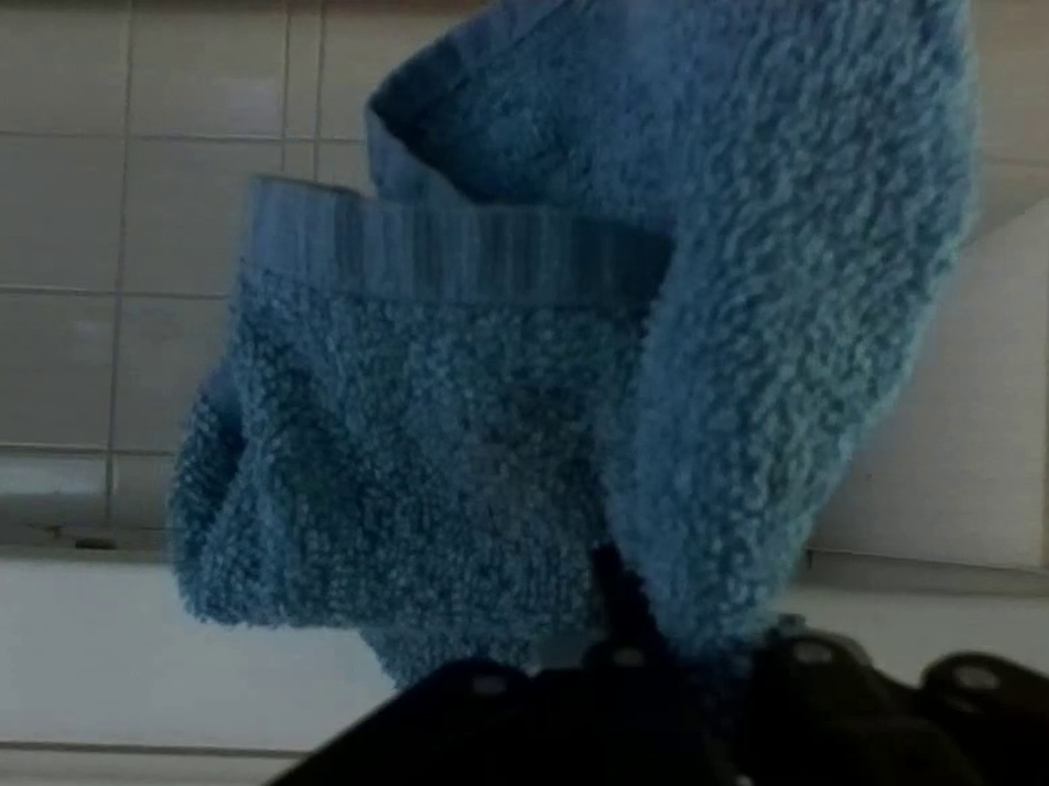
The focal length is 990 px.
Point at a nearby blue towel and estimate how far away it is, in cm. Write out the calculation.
Location: (498, 405)
Endpoints: (227, 343), (917, 343)
Apparent span = 917 - 227 = 690 px
Physical span ≈ 10.3 cm
Distance from the camera = focal length × physical span / apparent span = 990 × 10.3 / 690 = 14.8 cm
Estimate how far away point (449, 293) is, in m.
0.149
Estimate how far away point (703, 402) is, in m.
0.122
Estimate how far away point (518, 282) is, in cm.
14.6
